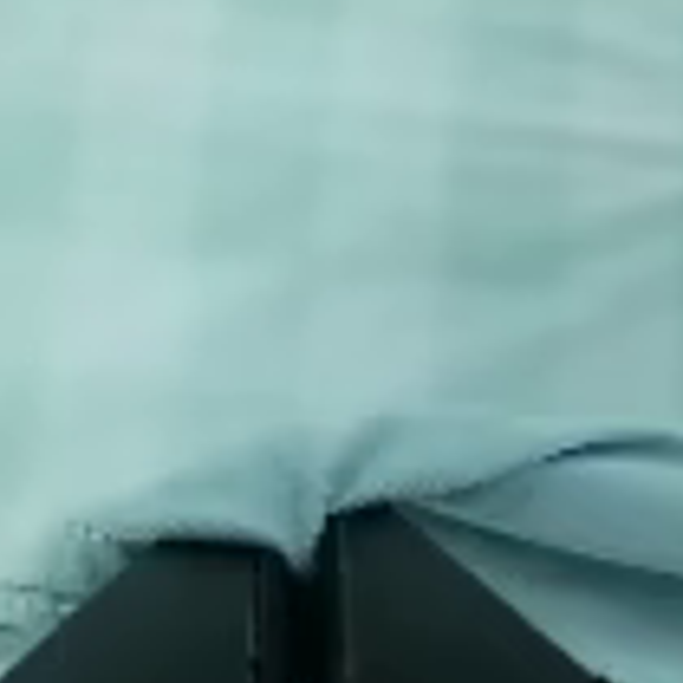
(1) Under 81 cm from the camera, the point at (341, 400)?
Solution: yes
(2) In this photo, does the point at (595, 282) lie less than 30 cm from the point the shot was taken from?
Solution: no
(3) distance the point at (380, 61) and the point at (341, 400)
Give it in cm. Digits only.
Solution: 10.7
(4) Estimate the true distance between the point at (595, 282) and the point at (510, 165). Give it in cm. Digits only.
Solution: 4.5
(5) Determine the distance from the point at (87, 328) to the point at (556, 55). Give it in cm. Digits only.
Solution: 17.1
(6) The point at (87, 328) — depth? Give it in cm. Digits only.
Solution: 45.9
